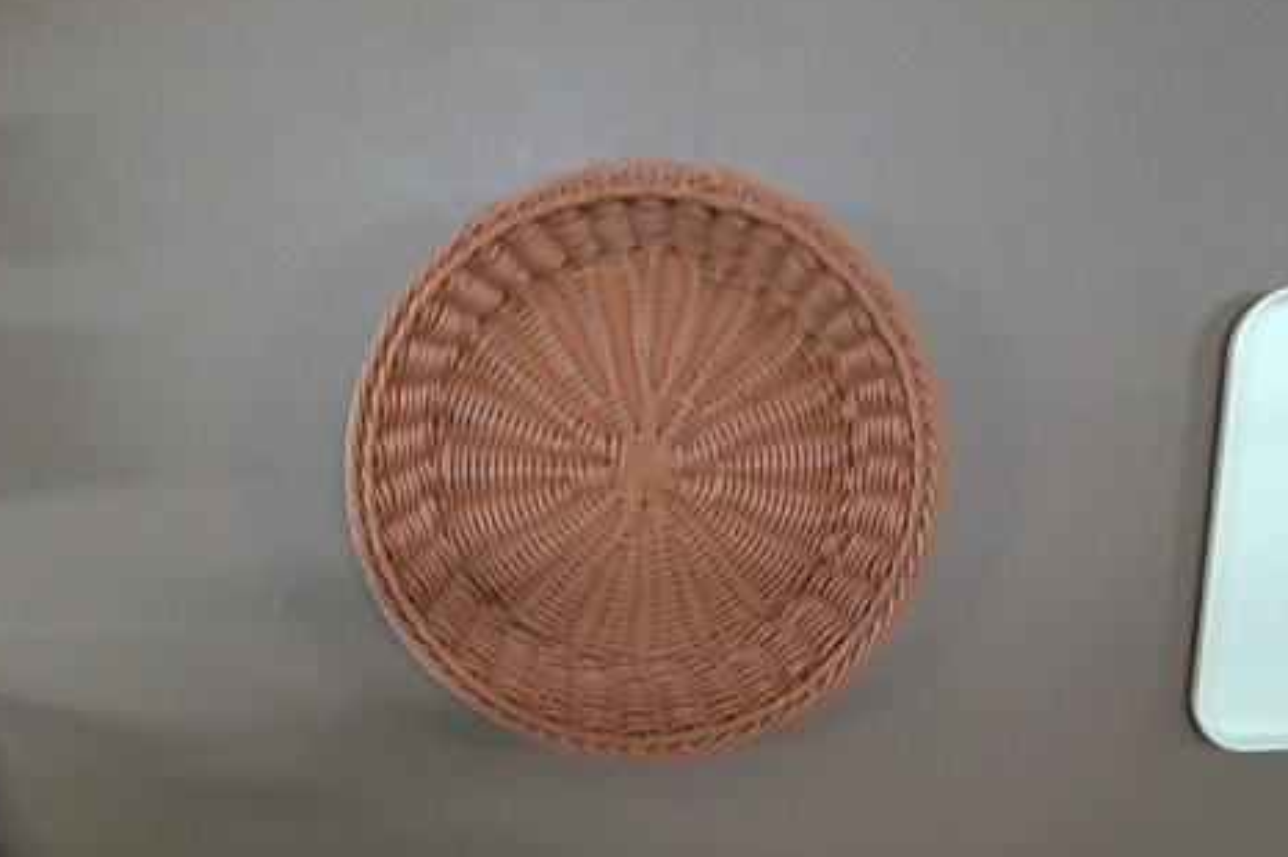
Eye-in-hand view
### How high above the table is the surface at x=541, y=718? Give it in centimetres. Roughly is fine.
Its height is 5 centimeters.

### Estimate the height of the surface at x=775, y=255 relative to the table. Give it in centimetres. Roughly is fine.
Its height is 3 centimeters.

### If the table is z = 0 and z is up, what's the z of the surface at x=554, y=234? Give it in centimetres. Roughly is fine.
Its height is 4 centimeters.

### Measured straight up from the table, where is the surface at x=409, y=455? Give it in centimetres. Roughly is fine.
It's 3 centimeters up.

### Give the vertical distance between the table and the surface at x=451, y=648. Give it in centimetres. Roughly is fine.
Its height is 5 centimeters.

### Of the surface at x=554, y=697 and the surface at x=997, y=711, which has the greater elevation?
It's the surface at x=554, y=697.

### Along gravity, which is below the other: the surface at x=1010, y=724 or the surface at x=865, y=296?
The surface at x=1010, y=724 is lower.

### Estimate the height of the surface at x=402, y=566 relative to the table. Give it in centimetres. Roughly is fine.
Its height is 4 centimeters.

